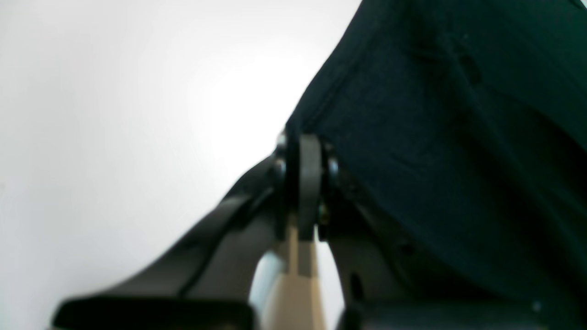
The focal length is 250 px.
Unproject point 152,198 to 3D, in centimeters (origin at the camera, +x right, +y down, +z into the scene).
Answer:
(-5.9, 1.2, 10.0)

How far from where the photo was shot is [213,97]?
11.5cm

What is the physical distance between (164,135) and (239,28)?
6.7cm

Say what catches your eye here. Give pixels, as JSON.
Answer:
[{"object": "dark mass", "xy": [436, 138]}]

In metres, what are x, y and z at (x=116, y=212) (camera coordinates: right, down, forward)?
(-0.071, 0.017, 0.096)

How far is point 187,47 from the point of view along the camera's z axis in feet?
0.39

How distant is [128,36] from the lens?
0.11 m

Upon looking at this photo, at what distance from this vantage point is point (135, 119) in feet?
0.34

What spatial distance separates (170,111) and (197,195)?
40 mm

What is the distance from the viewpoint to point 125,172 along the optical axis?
0.328 ft

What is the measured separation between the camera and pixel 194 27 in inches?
4.78

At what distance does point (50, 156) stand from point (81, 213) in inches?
1.03

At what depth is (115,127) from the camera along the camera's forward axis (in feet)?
0.34

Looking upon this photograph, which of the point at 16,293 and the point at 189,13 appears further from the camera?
the point at 189,13

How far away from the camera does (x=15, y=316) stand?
0.08 meters

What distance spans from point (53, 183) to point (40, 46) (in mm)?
61
